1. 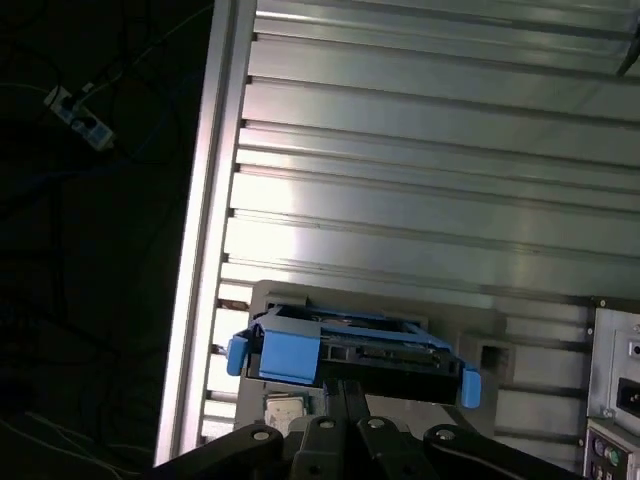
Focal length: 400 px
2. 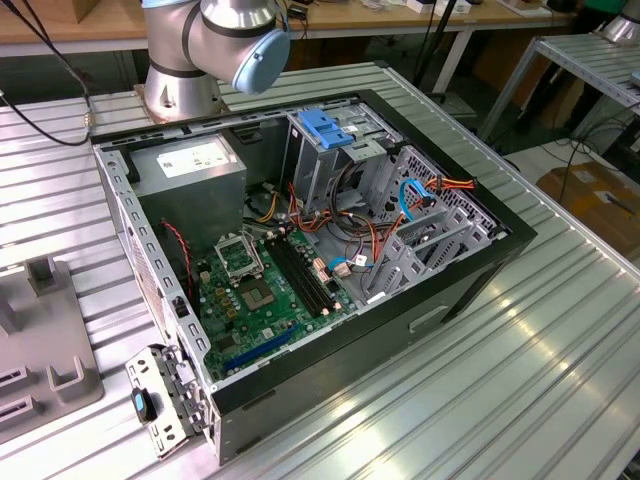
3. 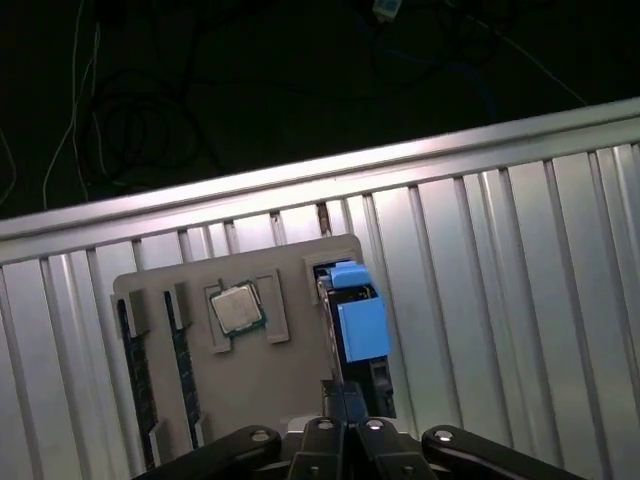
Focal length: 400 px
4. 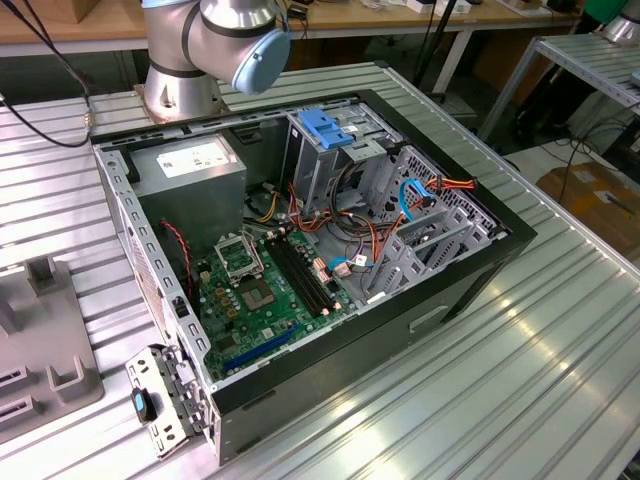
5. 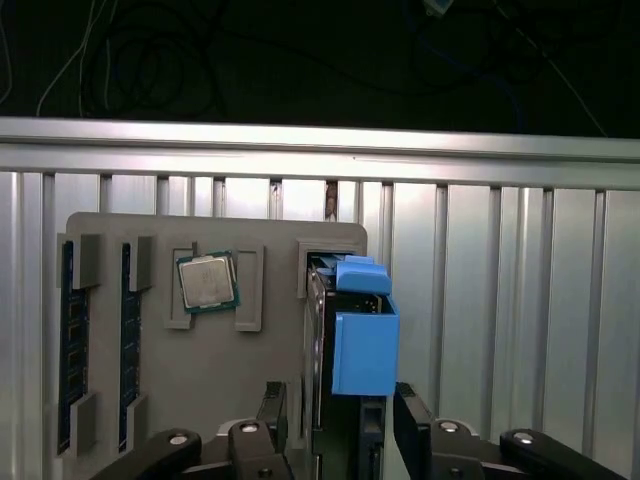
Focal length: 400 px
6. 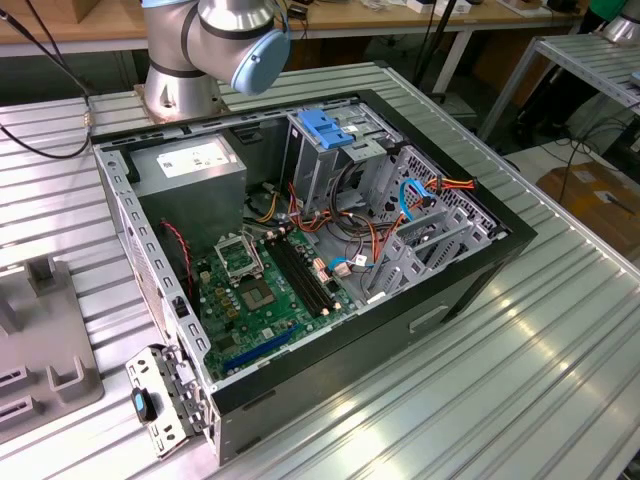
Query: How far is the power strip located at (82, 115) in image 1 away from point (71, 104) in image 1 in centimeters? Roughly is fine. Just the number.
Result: 4
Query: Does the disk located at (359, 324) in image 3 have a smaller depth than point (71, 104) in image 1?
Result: yes
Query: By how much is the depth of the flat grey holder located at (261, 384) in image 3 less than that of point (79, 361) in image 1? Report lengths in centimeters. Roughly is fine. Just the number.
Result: 82
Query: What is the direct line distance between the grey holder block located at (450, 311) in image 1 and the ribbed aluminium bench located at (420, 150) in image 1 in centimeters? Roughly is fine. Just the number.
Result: 14
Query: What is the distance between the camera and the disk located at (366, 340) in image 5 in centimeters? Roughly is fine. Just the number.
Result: 13
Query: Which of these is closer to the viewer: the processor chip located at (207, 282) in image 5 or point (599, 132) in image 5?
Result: processor chip located at (207, 282) in image 5
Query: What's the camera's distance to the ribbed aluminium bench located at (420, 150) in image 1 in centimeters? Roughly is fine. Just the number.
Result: 35
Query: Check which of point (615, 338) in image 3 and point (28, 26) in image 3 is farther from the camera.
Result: point (28, 26) in image 3
